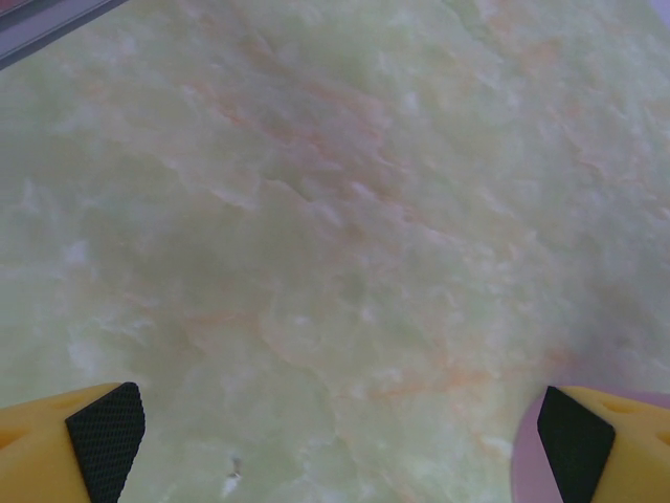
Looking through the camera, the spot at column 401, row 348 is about 21 centimetres away.
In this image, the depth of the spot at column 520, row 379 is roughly 24 centimetres.
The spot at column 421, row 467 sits 20 centimetres from the camera.
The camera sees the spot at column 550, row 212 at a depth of 28 centimetres.
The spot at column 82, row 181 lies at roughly 17 centimetres from the camera.
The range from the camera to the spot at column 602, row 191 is 30 centimetres.
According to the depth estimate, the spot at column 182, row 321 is 17 centimetres from the camera.
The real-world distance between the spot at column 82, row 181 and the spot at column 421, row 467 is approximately 20 centimetres.
